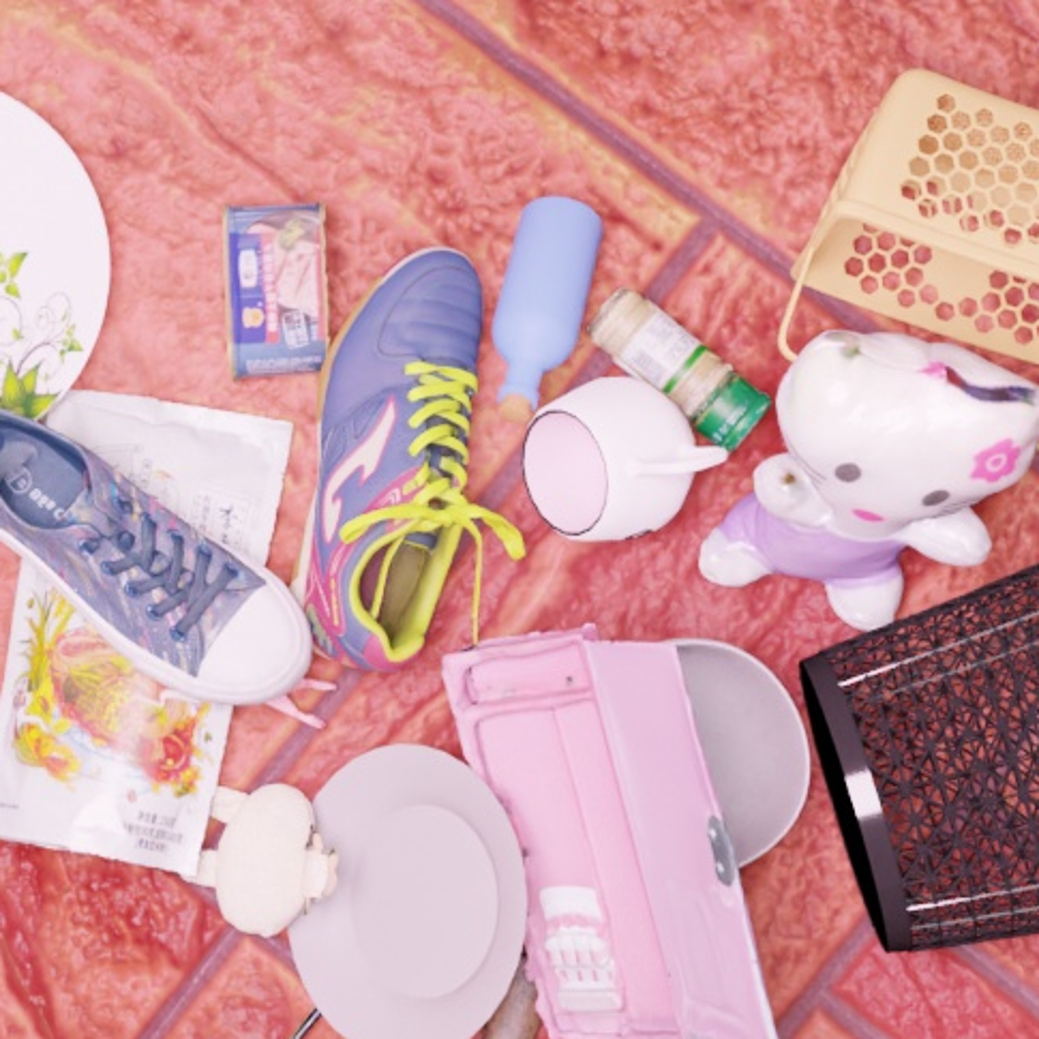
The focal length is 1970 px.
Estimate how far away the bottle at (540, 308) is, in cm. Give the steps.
Edges: (569, 197), (512, 420)
Real span ≈ 12.8 cm
Span in the image = √((569 − 512)² + (420 − 197)²) = 230 px
Distance = focal length × real span / span in the image = 1970 × 12.8 / 230 = 109.6 cm
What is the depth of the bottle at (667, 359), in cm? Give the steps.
Edges: (599, 306), (751, 431)
Real span ≈ 11.1 cm
Span in the image = √((751 − 599)² + (431 − 306)²) = 197 px
Distance = focal length × real span / span in the image = 1970 × 11.1 / 197 = 111.0 cm
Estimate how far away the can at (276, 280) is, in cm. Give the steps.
Edges: (273, 205), (280, 375)
Real span ≈ 9.7 cm
Span in the image = √((280 − 273)² + (375 − 205)²) = 170 px
Distance = focal length × real span / span in the image = 1970 × 9.7 / 170 = 112.4 cm
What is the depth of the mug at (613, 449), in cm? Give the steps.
Edges: (667, 397), (550, 524)
Real span ≈ 9.5 cm
Span in the image = √((667 − 550)² + (524 − 397)²) = 173 px
Distance = focal length × real span / span in the image = 1970 × 9.5 / 173 = 108.2 cm
